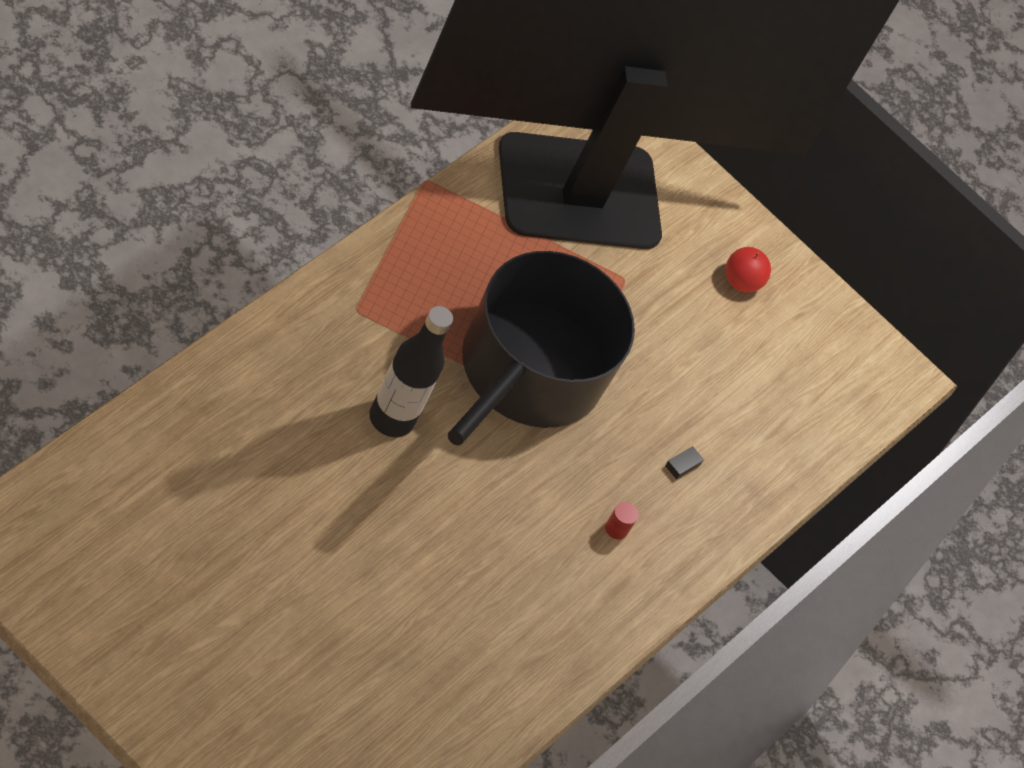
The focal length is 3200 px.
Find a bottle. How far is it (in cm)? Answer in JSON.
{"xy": [411, 377], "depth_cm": 391.8}
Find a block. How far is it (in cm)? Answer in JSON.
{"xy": [684, 462], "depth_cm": 412.0}
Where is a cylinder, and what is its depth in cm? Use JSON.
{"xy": [621, 520], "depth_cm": 400.8}
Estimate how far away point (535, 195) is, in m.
4.29
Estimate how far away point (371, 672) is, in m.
3.83
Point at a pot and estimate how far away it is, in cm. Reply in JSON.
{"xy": [544, 342], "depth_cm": 417.0}
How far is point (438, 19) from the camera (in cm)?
553.1
